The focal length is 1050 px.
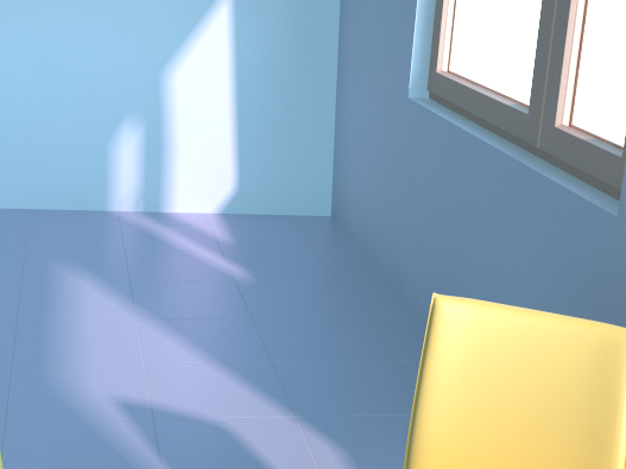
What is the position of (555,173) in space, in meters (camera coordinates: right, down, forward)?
(0.62, -0.16, 2.77)

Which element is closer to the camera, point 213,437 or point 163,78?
point 213,437

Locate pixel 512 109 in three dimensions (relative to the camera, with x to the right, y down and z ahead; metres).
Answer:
(0.57, -0.36, 3.05)

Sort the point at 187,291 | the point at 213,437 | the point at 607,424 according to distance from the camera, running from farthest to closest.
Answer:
the point at 187,291
the point at 213,437
the point at 607,424

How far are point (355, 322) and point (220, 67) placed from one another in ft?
5.00

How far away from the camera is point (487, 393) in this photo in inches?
72.5

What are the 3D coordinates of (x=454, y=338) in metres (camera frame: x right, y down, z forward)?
(0.24, 0.18, 1.85)

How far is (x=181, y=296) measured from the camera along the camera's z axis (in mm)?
3707

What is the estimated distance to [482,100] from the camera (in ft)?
10.7

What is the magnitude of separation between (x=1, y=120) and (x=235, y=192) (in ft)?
3.54

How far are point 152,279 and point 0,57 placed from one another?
1290mm

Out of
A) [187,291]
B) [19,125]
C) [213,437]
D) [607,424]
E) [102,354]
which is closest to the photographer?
[607,424]

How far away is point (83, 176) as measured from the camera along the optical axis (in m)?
4.57

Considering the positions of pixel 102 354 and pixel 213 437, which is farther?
pixel 102 354

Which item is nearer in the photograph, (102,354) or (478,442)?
(478,442)

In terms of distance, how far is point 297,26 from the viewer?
4.64 m

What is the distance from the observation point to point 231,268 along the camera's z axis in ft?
13.2

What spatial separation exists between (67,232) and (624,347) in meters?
2.95

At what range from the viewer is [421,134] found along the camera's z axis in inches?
143

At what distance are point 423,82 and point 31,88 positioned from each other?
173 cm

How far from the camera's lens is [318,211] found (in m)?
4.81

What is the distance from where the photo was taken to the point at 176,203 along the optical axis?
4681mm

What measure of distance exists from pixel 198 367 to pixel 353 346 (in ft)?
1.75
